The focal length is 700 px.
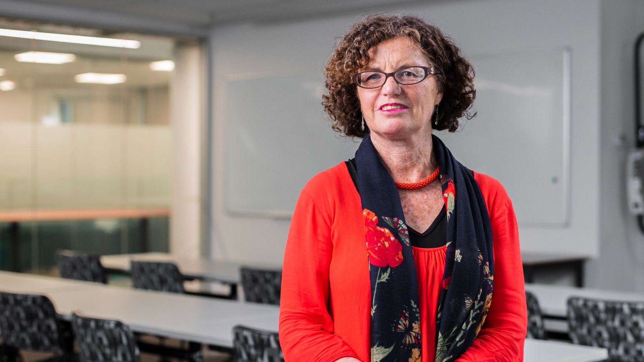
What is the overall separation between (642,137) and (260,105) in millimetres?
4044

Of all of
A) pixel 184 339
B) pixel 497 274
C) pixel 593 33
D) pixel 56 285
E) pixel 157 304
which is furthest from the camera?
pixel 593 33

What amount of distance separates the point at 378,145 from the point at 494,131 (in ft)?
16.5

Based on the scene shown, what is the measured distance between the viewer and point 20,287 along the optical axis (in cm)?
468

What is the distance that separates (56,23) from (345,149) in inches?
130

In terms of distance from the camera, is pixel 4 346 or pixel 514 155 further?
pixel 514 155

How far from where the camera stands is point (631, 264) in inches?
237

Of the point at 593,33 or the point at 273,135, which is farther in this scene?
the point at 273,135

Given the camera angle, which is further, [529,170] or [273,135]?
[273,135]

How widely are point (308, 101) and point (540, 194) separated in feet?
9.10

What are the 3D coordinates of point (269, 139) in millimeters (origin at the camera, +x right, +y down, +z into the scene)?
(-590, -472, 7969)

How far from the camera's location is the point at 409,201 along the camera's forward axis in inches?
54.3

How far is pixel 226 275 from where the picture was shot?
5.24 metres

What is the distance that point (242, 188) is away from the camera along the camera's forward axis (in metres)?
8.19

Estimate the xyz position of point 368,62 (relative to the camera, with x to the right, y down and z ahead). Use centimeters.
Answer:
(9, -23, 134)

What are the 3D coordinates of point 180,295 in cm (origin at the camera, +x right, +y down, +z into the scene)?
(-84, 68, 416)

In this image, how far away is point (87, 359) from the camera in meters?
3.10

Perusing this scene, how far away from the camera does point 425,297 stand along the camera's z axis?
1296 mm

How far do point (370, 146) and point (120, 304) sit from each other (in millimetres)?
2812

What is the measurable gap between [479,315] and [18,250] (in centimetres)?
689

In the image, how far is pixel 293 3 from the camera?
284 inches

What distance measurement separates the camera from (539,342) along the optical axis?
2.79 m

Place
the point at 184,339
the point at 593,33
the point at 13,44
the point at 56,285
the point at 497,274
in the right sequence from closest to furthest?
the point at 497,274
the point at 184,339
the point at 56,285
the point at 593,33
the point at 13,44
